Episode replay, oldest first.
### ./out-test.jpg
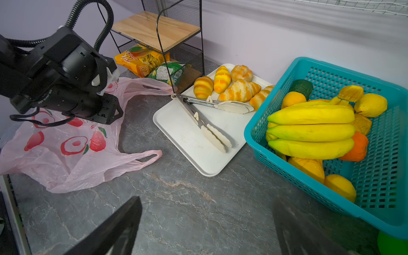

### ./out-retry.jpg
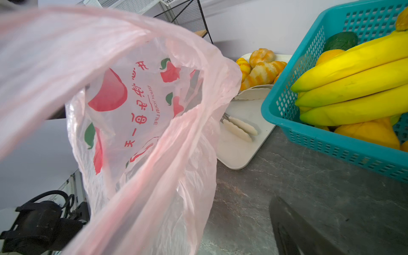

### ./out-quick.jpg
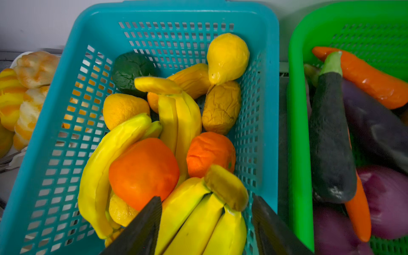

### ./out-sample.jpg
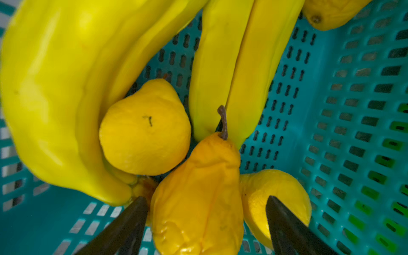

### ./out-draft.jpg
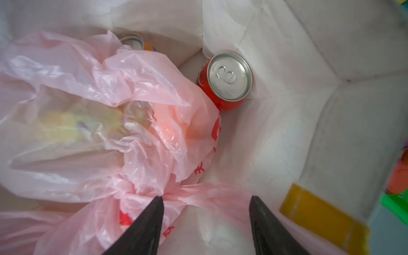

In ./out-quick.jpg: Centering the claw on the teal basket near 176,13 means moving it 3.5 centimetres to the left and 12.2 centimetres up.
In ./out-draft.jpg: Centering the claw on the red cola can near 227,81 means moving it 2.7 centimetres to the right and 5.3 centimetres up.
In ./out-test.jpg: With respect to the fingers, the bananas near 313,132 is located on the right.
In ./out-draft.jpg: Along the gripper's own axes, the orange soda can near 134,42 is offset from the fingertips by 7.5 centimetres to the left, 9.0 centimetres up and 11.4 centimetres forward.
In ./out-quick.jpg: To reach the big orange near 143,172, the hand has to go left.
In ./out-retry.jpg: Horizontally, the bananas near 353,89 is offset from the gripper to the right.
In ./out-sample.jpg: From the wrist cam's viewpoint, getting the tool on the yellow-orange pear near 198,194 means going up.
